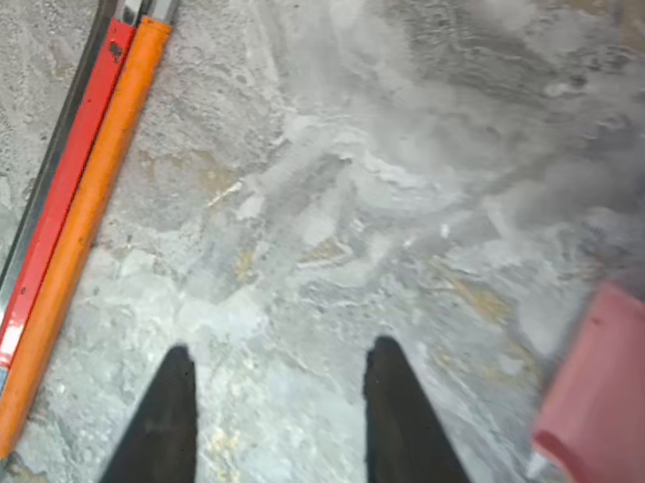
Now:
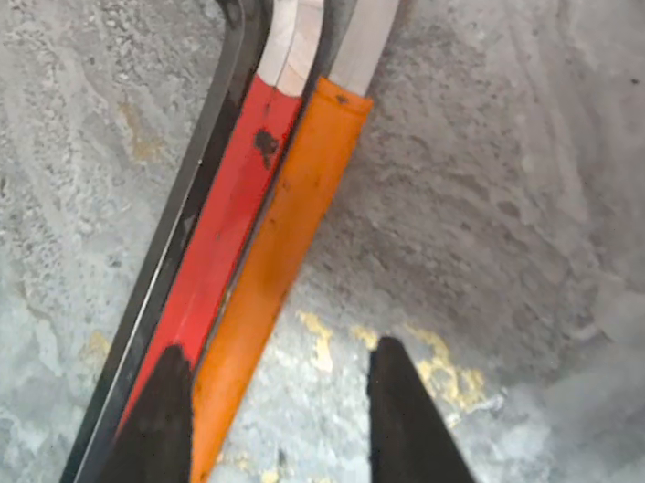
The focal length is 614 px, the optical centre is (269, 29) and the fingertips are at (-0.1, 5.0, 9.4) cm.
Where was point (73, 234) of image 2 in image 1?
[22, 123]
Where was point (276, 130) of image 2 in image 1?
[121, 43]
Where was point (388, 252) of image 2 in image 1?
[184, 110]
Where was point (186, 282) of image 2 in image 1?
[76, 133]
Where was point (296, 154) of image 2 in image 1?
[132, 55]
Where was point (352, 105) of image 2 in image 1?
[159, 26]
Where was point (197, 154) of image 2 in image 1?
[83, 64]
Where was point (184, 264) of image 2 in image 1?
[74, 121]
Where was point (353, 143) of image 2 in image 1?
[161, 48]
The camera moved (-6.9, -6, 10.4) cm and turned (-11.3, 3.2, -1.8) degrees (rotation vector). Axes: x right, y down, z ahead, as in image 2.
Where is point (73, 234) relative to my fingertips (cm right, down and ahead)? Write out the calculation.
Match in image 1: (22, 123)
Lens distortion: small
With the camera's turn undone = (22, 123) rotated by (11.3, -3.2, 1.8) degrees = (-17, -7)
Disparity in y = -7 − 234 = -241 px
Pixels from centre = -7 − 29 = -36 px
Depth = (focal length × move down − pixels from centre × move ahead) / disparity = (614 × (-6) − (-36) × 10.4) / (-241) = (-3684 − (-374.4)) / (-241) = -3309.6 / (-241) = 13.7 cm
Right of the camera ≈ -4.4 cm
Down from the camera ≈ 4.3 cm
Offset = (right, down, depth) − fingertips = (-4.4, 4.3, 13.7) − (-0.1, 5.0, 9.4) = (-4.3, -0.7, 4.3) cm
Is that point where the fingertips would close? no
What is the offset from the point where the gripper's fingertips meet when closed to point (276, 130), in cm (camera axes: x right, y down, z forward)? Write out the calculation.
Match in image 1: (121, 43)
Lens distortion: small
With the camera's turn undone = (121, 43) rotated by (11.3, -3.2, 1.8) degrees = (83, -85)
Disparity in y = -85 − 130 = -215 px
Pixels from centre = -85 − 29 = -114 px
Depth = (focal length × move down − pixels from centre × move ahead) / disparity = (614 × (-6) − (-114) × 10.4) / (-215) = (-3684 − (-1185.6)) / (-215) = -2498.4 / (-215) = 11.6 cm
Right of the camera = (x − centre x) × depth / focal length = (276 − 269) × 11.6 / 614 = 0.1 cm
Down from the camera = (y − centre y) × depth / focal length = (130 − 29) × 11.6 / 614 = 1.9 cm
Offset = (right, down, depth) − fingertips = (0.1, 1.9, 11.6) − (-0.1, 5.0, 9.4) = (0.2, -3.1, 2.2) cm
Is that point where the fingertips would close? no
